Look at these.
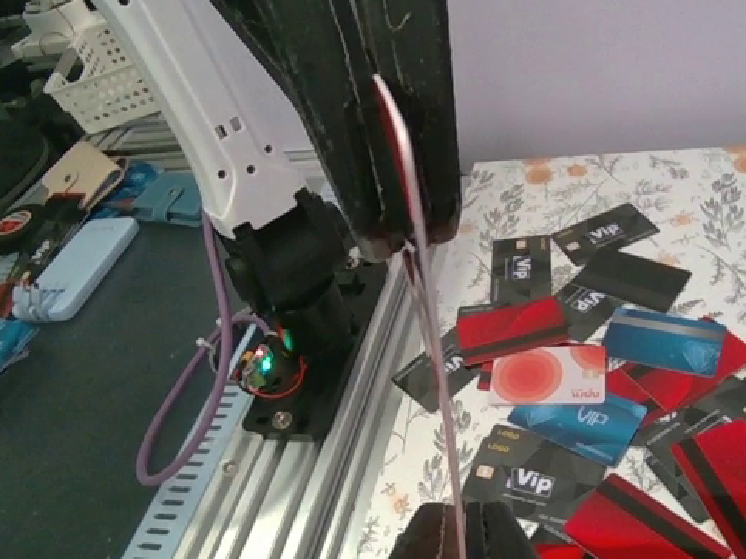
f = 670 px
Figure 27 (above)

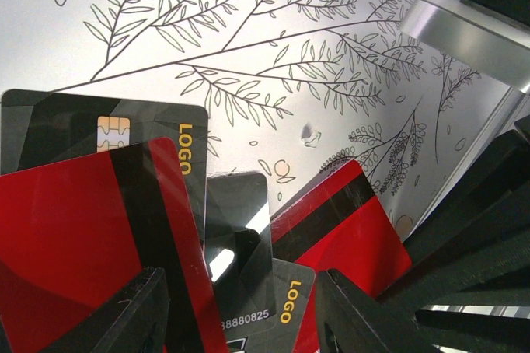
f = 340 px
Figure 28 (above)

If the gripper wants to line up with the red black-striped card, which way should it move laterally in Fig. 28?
left
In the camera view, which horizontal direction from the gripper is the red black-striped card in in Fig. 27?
right
